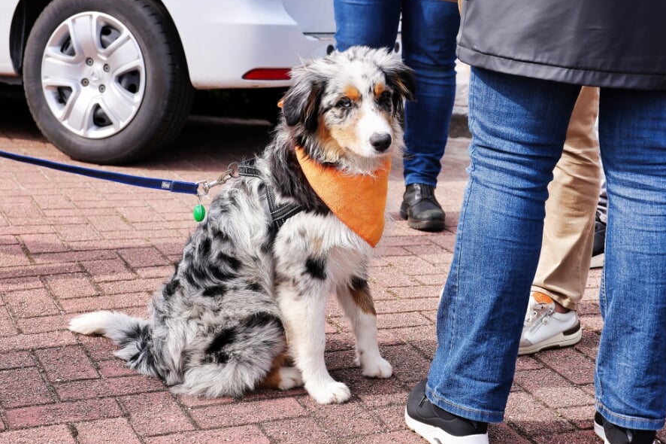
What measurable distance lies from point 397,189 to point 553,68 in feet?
12.7

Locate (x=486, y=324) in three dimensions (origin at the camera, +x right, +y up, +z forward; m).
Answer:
(0.45, -0.30, 2.52)

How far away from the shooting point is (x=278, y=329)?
313cm

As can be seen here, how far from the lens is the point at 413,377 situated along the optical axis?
131 inches

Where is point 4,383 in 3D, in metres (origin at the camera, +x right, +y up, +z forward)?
(-1.16, -0.57, 3.09)

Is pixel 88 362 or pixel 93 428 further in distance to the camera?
pixel 88 362

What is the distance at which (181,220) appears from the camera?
5.15 meters

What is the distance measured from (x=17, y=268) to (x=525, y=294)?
271 cm

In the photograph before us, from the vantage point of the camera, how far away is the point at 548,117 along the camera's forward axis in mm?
2396

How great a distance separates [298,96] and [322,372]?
3.25 ft

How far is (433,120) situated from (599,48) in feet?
10.6

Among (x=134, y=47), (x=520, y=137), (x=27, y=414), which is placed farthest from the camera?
(x=134, y=47)

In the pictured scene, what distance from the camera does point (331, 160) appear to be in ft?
10.3

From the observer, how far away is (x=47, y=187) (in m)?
5.72

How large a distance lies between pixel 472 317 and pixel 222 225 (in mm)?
1063

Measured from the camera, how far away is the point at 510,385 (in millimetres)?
2626

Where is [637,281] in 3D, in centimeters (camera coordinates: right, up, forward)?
(86, -17, 243)

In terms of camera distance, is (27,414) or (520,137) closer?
(520,137)

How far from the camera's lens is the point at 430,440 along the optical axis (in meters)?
2.74

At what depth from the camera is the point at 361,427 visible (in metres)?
2.89

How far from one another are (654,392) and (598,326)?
1426 millimetres

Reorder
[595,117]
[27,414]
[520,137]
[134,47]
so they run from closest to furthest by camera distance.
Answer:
1. [520,137]
2. [27,414]
3. [595,117]
4. [134,47]

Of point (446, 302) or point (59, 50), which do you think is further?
point (59, 50)
